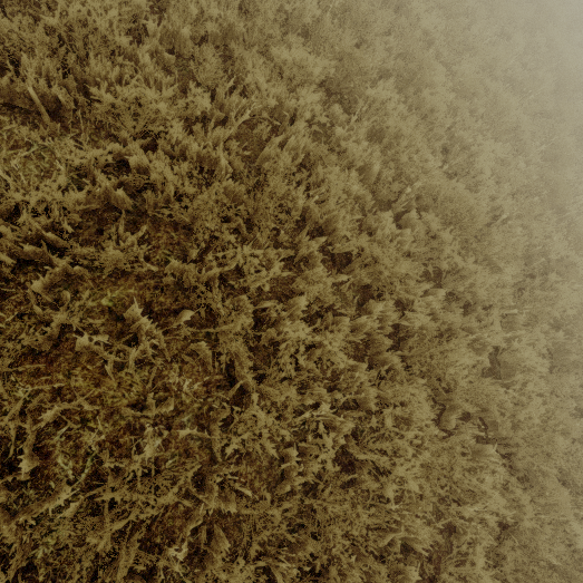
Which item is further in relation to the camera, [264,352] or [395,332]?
[395,332]

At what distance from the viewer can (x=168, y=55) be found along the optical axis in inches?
147

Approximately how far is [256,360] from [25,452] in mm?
1753

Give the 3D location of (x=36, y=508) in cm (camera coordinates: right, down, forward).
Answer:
(-159, 135, 238)

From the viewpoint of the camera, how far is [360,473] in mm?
3484

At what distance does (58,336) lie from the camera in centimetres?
281

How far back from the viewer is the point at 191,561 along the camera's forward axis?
2.81 metres

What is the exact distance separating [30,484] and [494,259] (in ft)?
18.3

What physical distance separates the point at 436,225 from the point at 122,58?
3.80 m

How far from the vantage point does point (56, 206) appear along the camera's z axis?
8.53 feet

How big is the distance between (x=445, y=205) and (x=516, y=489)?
3398 millimetres

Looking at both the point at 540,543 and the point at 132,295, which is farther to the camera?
the point at 540,543

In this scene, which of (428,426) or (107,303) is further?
(428,426)

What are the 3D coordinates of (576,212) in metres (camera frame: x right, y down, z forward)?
(5.94, -1.65, 7.09)

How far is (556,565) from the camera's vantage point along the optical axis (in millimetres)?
4101

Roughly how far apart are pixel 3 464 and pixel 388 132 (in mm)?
4944

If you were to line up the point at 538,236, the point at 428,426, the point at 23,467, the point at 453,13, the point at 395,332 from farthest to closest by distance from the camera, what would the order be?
the point at 453,13 → the point at 538,236 → the point at 395,332 → the point at 428,426 → the point at 23,467

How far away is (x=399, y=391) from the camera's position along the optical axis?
3599mm

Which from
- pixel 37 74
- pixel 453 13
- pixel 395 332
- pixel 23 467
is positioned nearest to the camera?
pixel 23 467

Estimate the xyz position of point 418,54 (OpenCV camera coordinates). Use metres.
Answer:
(1.98, -3.70, 5.26)

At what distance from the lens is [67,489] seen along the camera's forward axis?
241 cm

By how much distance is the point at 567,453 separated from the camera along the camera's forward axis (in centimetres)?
477

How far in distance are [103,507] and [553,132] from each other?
9.69 meters
